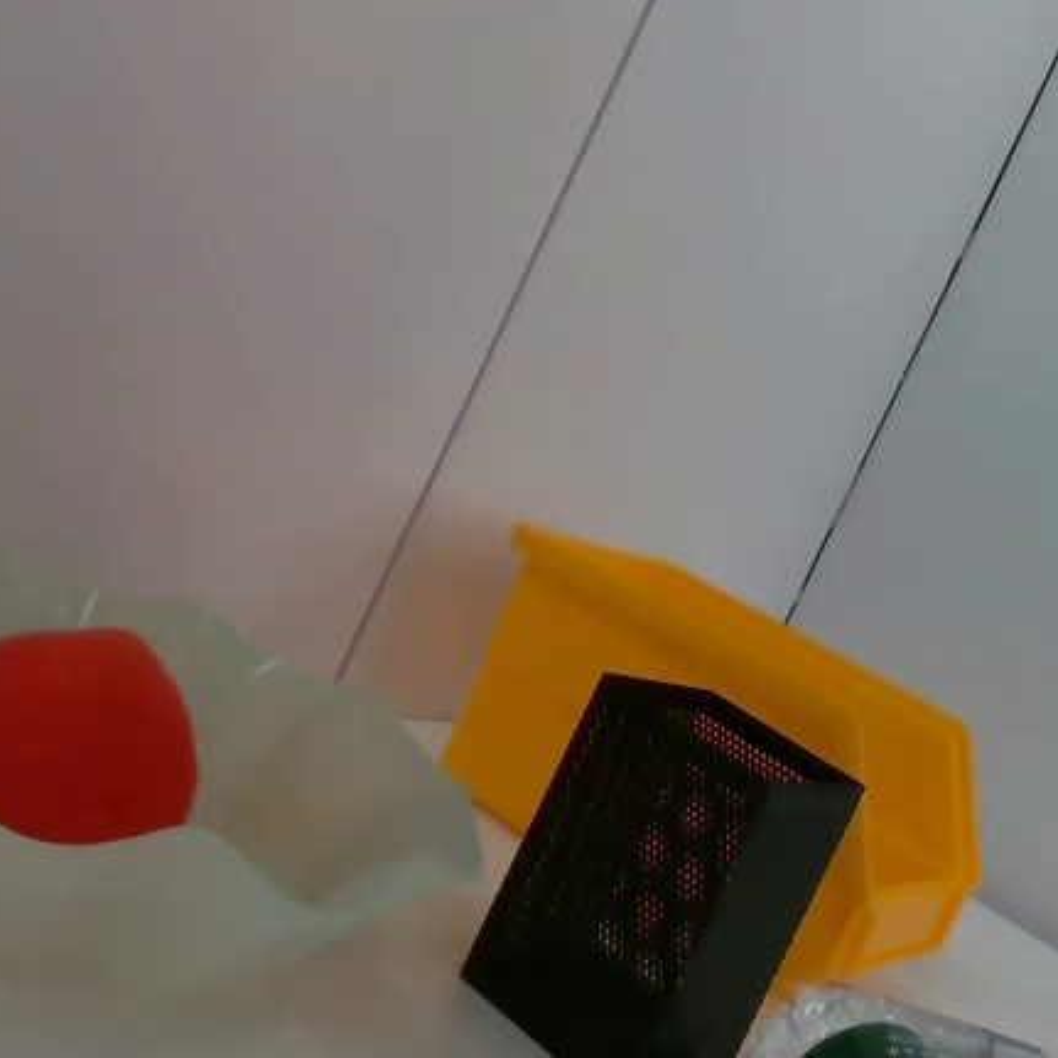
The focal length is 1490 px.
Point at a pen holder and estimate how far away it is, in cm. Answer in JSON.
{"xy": [666, 875], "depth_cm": 45.7}
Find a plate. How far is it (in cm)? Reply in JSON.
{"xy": [337, 823], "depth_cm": 50.0}
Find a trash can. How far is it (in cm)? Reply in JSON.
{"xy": [705, 666], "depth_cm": 60.3}
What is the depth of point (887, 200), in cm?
90.0
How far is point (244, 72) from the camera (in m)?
0.519
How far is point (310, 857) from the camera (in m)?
0.493
